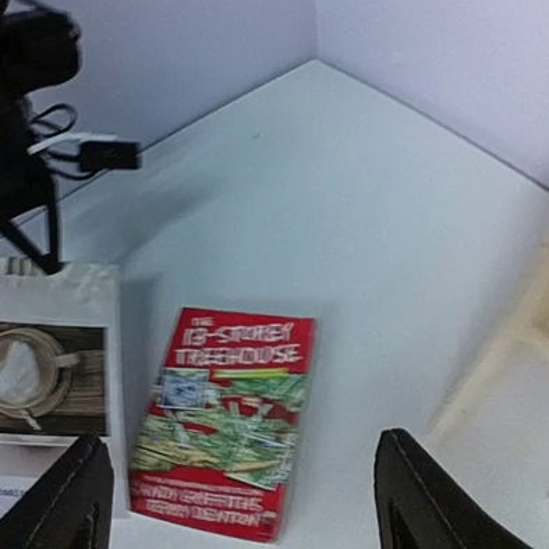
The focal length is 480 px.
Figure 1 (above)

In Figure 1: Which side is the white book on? left
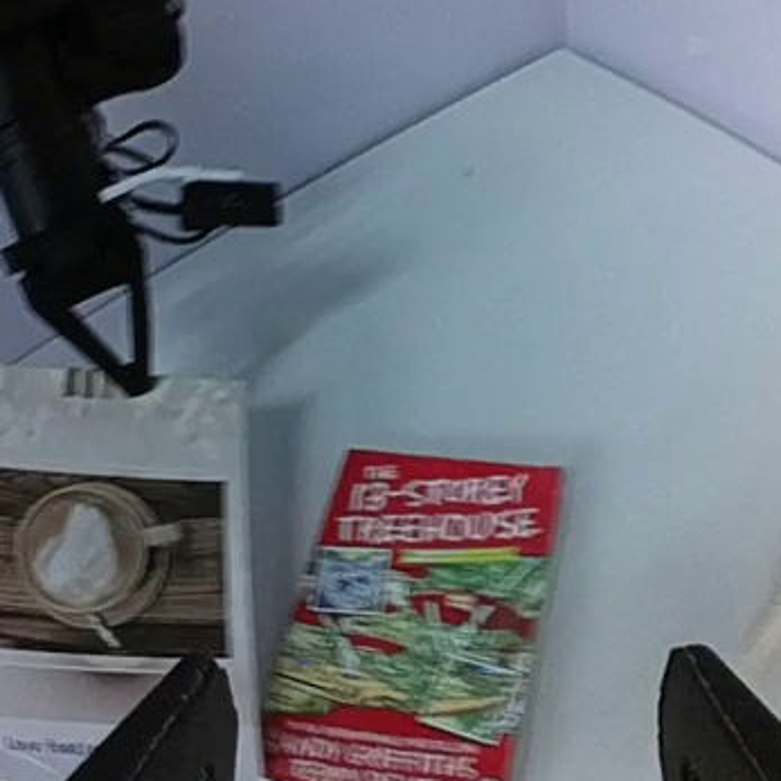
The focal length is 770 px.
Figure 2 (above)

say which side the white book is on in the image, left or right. left
